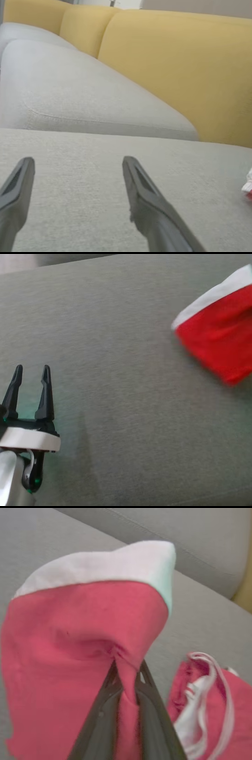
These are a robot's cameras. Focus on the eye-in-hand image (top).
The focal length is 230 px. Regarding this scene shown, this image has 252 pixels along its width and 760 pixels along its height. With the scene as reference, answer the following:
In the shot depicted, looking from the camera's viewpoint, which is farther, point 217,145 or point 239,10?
point 239,10

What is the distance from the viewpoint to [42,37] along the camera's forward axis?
158.2 centimetres

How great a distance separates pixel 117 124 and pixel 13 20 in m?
2.39

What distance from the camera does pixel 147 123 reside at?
633mm

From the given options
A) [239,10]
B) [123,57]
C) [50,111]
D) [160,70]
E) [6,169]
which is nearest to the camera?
[6,169]

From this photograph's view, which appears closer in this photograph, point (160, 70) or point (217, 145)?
point (217, 145)

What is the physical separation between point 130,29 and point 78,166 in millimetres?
1163

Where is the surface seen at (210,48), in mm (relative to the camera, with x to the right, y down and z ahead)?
(268, -251, 832)

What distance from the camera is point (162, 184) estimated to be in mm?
282

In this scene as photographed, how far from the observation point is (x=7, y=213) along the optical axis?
0.216 feet

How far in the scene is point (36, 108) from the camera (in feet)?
1.63

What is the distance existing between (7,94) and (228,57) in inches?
26.53

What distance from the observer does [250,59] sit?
0.72 m

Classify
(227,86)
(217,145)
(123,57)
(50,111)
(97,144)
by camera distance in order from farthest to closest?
(123,57)
(227,86)
(217,145)
(50,111)
(97,144)

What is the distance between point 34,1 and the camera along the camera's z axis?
2.31 meters

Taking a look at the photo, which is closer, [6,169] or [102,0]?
[6,169]

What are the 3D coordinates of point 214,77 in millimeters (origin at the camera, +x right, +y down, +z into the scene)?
(273, -150, 801)

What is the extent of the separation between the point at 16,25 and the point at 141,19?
130.4cm

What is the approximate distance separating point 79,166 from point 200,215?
0.457 ft

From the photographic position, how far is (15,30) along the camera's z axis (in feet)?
5.43

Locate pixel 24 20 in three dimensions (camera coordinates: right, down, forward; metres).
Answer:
(-1.085, -1.146, 2.348)

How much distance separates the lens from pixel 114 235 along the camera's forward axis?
0.18 meters

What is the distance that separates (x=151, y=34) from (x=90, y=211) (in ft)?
3.46
